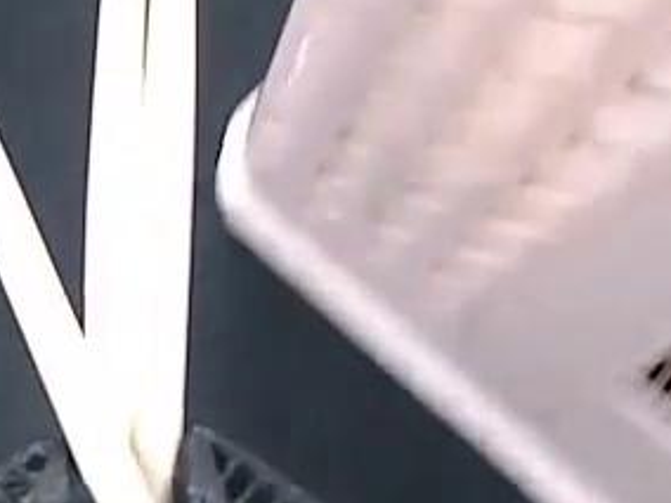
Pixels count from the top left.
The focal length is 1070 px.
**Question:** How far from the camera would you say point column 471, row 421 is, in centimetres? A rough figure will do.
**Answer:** 25 centimetres

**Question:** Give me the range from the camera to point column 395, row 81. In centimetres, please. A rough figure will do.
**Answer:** 19 centimetres

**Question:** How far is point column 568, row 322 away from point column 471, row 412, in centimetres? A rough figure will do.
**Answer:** 5 centimetres

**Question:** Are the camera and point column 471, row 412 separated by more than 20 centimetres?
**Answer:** yes

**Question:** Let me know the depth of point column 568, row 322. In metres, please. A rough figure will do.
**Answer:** 0.21 metres

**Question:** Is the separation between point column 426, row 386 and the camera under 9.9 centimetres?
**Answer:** no

